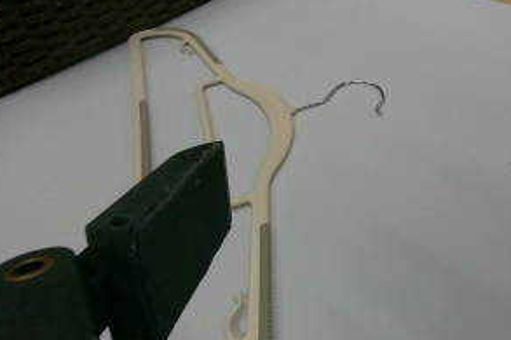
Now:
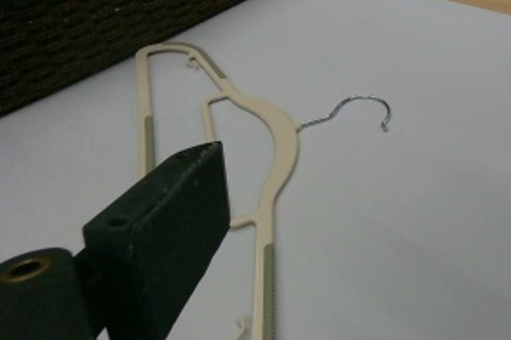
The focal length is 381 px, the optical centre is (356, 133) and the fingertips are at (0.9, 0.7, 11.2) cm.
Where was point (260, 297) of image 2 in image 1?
[257, 274]
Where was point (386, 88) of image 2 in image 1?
[379, 73]
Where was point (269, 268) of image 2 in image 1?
[265, 248]
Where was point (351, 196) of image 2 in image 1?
[346, 178]
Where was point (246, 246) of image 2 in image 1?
[243, 225]
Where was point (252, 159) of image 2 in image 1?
[247, 142]
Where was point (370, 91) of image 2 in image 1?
[364, 76]
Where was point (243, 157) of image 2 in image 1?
[239, 140]
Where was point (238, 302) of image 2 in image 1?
[234, 279]
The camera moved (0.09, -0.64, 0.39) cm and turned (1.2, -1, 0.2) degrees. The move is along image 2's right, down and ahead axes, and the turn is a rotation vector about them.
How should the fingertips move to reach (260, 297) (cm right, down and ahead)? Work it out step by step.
Same point in image 1: (257, 274)
Lens distortion: small
Corrected for the turn = (257, 274) rotated by (-1.2, 1, -0.2) degrees = (264, 283)
Parallax in y = 283 - 297 = -14 px
Pixels from centre = 283 - 133 = 150 px
Depth = (focal length * move down - pixels from centre * move ahead) / parallax = (381 * (-0.64) - 150 * 0.39) / (-14) = (-243.84 - 58.5) / (-14) = -302.34 / (-14) = 21.6 cm
Right of the camera = (x - centre x) * depth / focal length = (260 - 356) * 21.6 / 381 = -5.4 cm
Down from the camera = (y - centre y) * depth / focal length = (297 - 133) * 21.6 / 381 = 9.3 cm
Offset = (right, down, depth) - fingertips = (-5.4, 9.3, 21.6) - (0.9, 0.7, 11.2) = (-6.3, 8.6, 10.4) cm
Is that point where the fingertips would close? no
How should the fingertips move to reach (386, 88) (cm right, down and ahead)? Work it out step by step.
Same point in image 1: (379, 73)
Lens distortion: small
Corrected for the turn = (379, 73) rotated by (-1.2, 1, -0.2) degrees = (385, 81)
Parallax in y = 81 - 88 = -7 px, too small to triangulate
Depth ~ 34.8 cm
Right of the camera = (x - centre x) * depth / focal length = (386 - 356) * 34.8 / 381 = 2.7 cm
Down from the camera = (y - centre y) * depth / focal length = (88 - 133) * 34.8 / 381 = -4.1 cm
Offset = (right, down, depth) - fingertips = (2.7, -4.1, 34.8) - (0.9, 0.7, 11.2) = (1.8, -4.8, 23.6) cm
Is that point where the fingertips would close? no
